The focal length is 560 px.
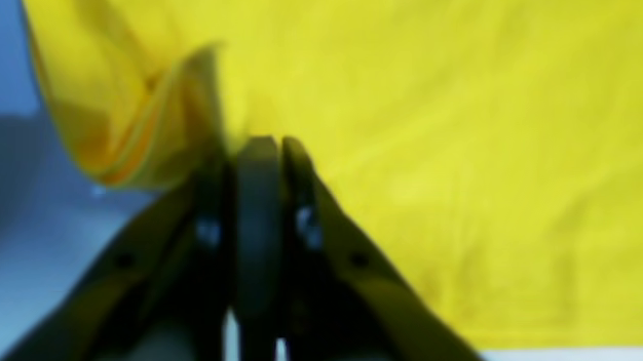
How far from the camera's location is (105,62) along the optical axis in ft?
0.428

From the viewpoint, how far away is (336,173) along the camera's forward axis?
161 millimetres

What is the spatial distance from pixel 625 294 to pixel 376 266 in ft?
0.428

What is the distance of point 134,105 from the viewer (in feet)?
0.434

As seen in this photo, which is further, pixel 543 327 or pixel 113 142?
pixel 543 327

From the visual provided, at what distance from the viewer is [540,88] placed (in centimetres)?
16.6

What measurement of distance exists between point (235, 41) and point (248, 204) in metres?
0.063

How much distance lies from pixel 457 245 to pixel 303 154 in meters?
0.078

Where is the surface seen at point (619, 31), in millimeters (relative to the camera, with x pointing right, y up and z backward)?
(79, 40, -164)

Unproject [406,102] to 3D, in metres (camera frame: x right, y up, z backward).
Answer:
(0.022, 0.022, -0.160)

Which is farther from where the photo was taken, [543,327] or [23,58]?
[543,327]

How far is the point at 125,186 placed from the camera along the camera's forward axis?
13.3 cm

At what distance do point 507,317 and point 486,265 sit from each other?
0.020 m

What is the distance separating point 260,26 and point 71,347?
0.334ft

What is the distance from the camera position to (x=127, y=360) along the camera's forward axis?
73 mm

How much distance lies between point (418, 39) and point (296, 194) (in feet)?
0.237

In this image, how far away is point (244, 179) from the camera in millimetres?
100

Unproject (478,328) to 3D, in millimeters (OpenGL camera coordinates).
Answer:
(48, -46, -180)

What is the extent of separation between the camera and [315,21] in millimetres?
148

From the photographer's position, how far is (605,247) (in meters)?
0.179
